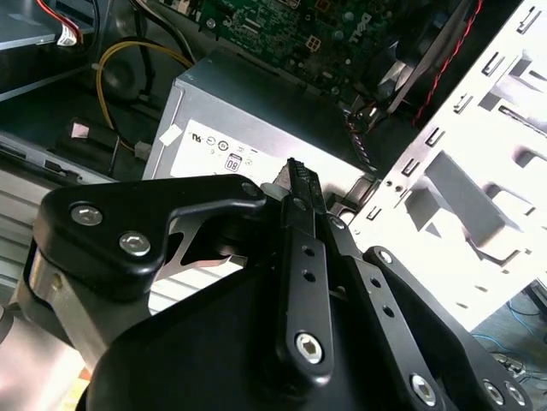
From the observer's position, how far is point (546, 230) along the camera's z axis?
1.402ft

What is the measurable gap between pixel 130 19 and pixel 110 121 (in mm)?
102

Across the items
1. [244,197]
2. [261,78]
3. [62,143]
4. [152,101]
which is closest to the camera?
[244,197]

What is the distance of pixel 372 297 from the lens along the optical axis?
0.09 m

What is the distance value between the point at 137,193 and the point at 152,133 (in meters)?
0.27

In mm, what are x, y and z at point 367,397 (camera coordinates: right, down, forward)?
(19, 40, 68)

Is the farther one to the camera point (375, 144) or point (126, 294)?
point (375, 144)

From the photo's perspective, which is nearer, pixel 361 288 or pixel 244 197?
pixel 361 288

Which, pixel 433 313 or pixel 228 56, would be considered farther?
pixel 228 56

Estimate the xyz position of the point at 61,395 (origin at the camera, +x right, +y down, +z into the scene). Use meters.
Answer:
(-0.239, 0.218, 0.380)

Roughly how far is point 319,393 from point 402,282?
5.4cm

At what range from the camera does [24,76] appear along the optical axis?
0.24m

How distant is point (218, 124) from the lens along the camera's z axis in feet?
0.68

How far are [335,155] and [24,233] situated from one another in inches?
16.83

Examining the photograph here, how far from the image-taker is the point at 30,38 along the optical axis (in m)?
0.23

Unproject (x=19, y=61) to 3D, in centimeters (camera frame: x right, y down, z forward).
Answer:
(-17.6, -9.8, 23.3)

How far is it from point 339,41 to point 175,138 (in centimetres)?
18.6

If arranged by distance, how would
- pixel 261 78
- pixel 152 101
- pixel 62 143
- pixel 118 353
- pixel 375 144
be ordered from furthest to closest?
pixel 152 101, pixel 261 78, pixel 375 144, pixel 62 143, pixel 118 353

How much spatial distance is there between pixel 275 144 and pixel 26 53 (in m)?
0.19

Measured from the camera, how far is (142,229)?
0.08 metres

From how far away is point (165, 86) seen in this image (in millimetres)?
344

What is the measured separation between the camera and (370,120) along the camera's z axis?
0.29 metres

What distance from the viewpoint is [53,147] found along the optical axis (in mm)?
217
